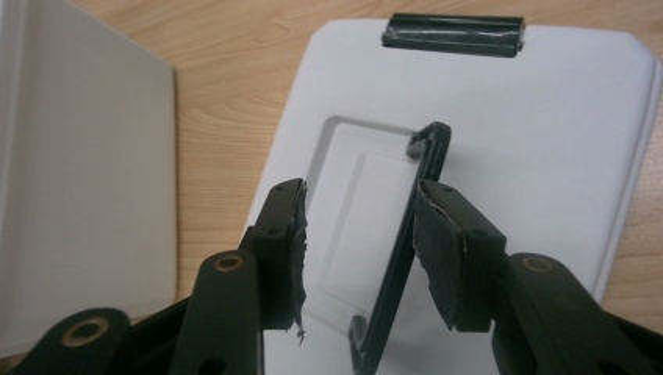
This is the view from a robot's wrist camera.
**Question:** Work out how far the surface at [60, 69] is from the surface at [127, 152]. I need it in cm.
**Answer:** ~6.3 cm

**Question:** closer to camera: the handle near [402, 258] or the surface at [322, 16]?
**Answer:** the handle near [402, 258]

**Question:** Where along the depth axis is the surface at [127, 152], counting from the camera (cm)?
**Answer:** ~24.4 cm

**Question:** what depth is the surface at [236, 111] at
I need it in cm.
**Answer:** ~27.0 cm

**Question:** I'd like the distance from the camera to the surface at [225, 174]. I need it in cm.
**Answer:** ~26.5 cm

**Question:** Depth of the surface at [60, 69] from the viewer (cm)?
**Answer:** ~20.9 cm

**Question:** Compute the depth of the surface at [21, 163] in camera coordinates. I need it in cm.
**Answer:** ~18.0 cm

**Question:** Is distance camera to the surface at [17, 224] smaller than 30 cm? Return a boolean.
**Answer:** true

